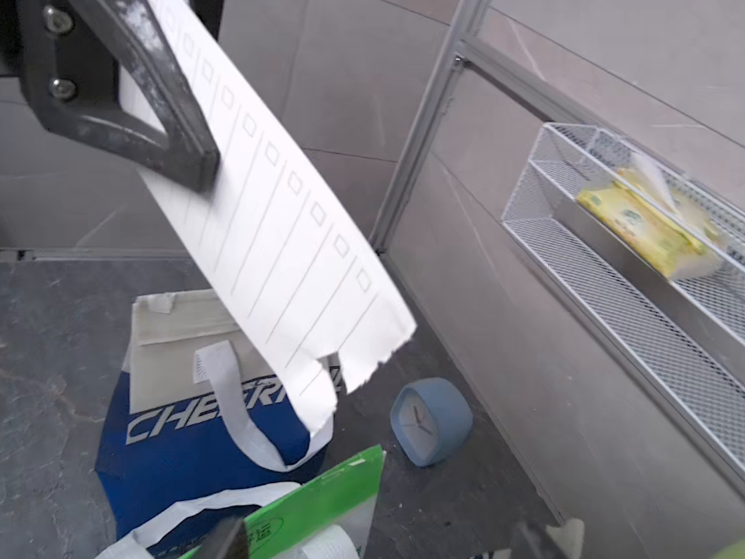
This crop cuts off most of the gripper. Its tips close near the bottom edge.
alignment offset from the tool axis to the paper near (286, 259) - 27 mm left, then 41 mm up
remaining stroke from the fingertips to the paper near (286, 259) - 46 mm
